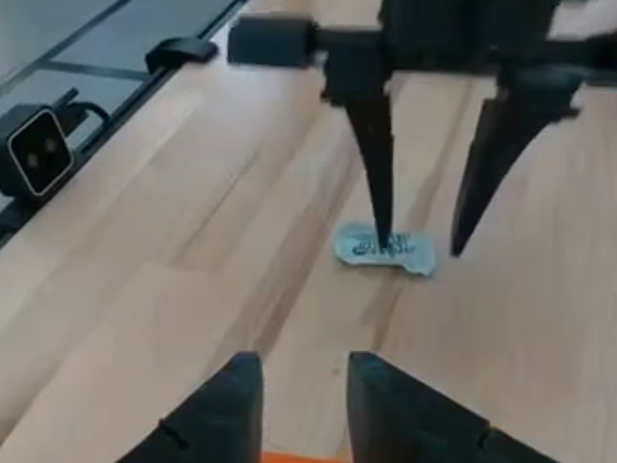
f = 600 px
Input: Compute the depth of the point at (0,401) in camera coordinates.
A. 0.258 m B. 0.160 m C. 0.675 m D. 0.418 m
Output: A. 0.258 m
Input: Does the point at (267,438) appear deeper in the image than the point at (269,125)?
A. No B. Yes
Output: A. No
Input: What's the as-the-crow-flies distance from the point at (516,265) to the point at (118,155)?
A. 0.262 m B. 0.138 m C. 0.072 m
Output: A. 0.262 m
